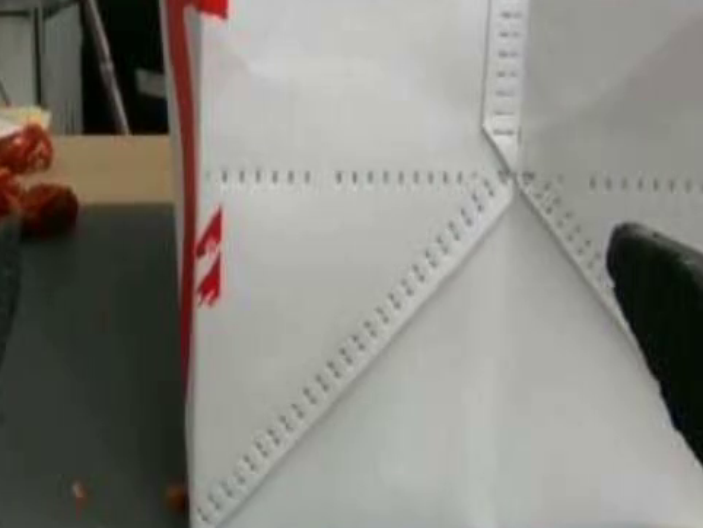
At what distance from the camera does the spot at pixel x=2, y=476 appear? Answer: 25.8 cm
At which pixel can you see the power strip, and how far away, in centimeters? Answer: Not in this picture
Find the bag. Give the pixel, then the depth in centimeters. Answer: x=457, y=191, 22.1 cm
